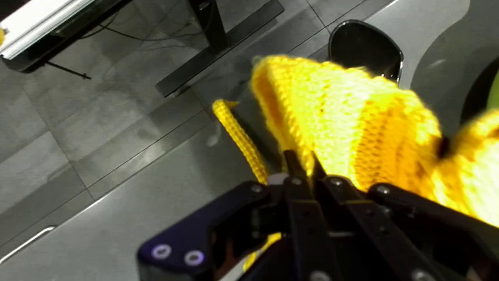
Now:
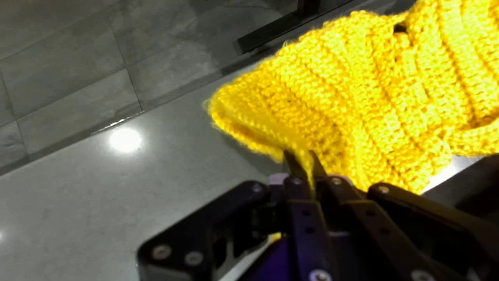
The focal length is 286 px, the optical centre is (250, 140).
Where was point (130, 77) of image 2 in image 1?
[56, 139]
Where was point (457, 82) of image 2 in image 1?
hidden
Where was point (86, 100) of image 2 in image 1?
[12, 171]
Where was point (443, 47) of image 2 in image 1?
hidden
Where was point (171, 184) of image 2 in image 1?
out of view
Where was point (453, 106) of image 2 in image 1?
hidden
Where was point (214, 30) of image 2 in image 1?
[134, 76]
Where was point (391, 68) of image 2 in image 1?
hidden
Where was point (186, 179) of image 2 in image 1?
out of view
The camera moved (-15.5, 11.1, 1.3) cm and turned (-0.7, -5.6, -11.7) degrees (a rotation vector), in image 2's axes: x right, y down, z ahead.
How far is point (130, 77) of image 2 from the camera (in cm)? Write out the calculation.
In image 1: (56, 139)
Lens distortion: small
Corrected for the turn = (56, 139) rotated by (0.7, 5.6, 11.7) degrees = (98, 101)
Disparity in x = 98 - 130 = -32 px
Pixels from centre = 98 - 250 = -152 px
Depth = (focal length * move right - pixels from centre * move ahead) / disparity = (286 * (-15.5) - (-152) * 1.3) / (-32) = (-4433 - (-197.6)) / (-32) = -4235.4 / (-32) = 132.4 cm
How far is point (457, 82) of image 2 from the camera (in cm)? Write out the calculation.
In image 1: hidden, so can't triangulate
Depth ≈ 22.6 cm
